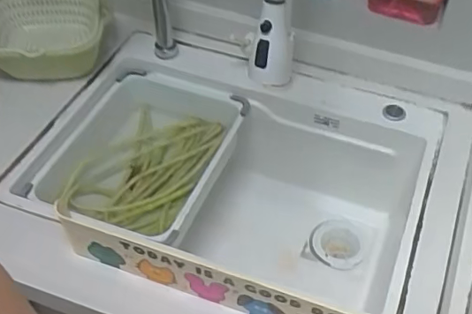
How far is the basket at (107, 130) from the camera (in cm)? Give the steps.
Edges: (27, 196), (248, 105)
Actual size ~ 39.5 cm
Apparent size = sqrt((248 - 27)**2 + (196 - 105)**2) = 239 px
Focal length ~ 530 px
Depth = focal length * actual size / apparent size = 530 * 39.5 / 239 = 87.6 cm
